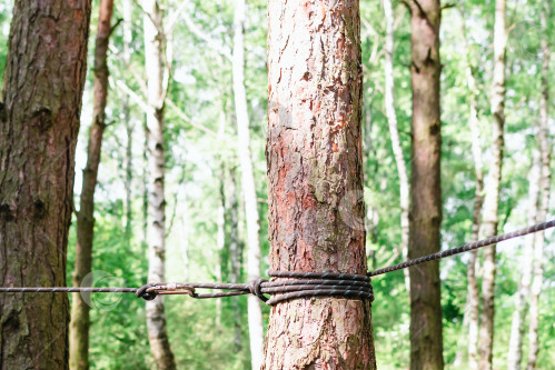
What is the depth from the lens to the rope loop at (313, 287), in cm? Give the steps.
Edges: (256, 288), (371, 284)
True span across the line of sight ≈ 31.9 cm
Span in the image = sqrt((371 - 256)^2 + (288 - 284)^2) = 115 px
Focal length ≈ 790 px
Distance from the camera = focal length * true span / span in the image = 790 * 31.9 / 115 = 219.1 cm
